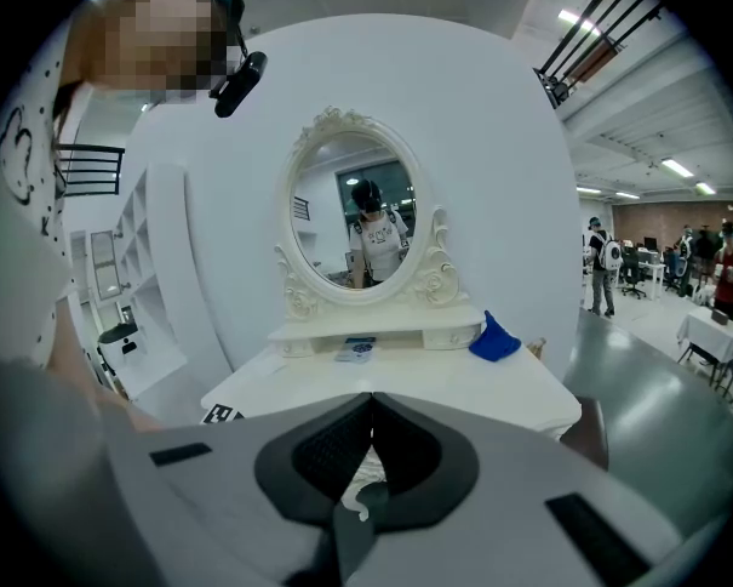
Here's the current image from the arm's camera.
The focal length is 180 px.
camera depth of the card located at 359,347: 0.625 m
true distance the surface at 269,203 to the card located at 359,347: 0.673 m
the surface at 522,318 observed depth: 0.543 m
the surface at 235,267 rearward offset from the surface at 487,235: 0.265 m
range to the surface at 269,203: 0.663 m
est. distance the surface at 402,249 to the surface at 522,318: 0.511 m
